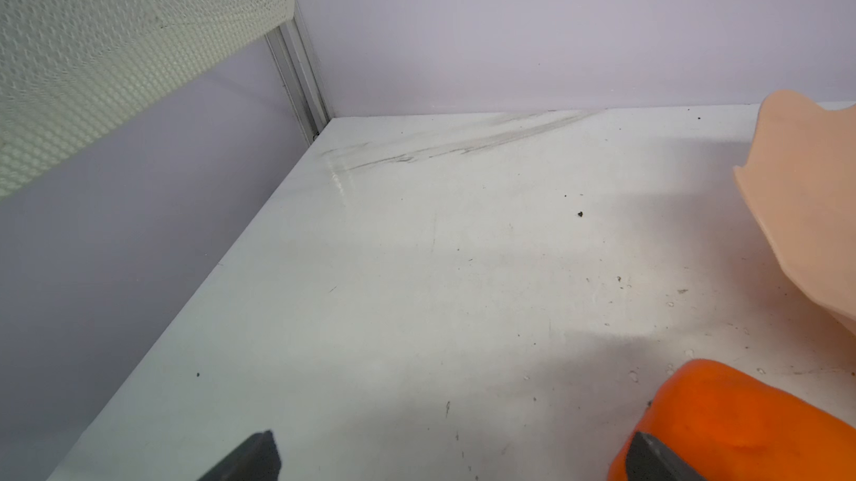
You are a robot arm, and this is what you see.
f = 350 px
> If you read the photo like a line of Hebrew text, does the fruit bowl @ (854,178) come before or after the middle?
before
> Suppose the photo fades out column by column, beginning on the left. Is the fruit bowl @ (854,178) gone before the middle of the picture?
no
